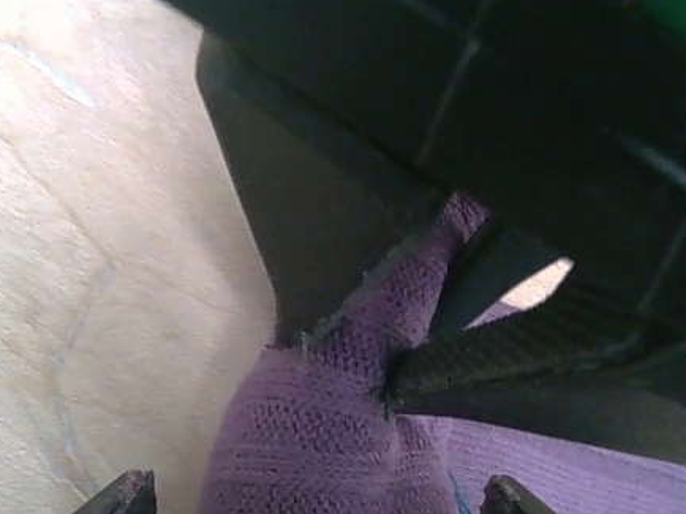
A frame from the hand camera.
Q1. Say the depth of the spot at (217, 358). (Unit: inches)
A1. The camera is 4.8 inches from the spot at (217, 358).

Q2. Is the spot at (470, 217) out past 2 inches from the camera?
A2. Yes

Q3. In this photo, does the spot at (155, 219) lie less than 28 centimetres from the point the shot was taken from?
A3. Yes

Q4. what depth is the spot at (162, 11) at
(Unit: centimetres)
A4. The camera is 13.9 centimetres from the spot at (162, 11).

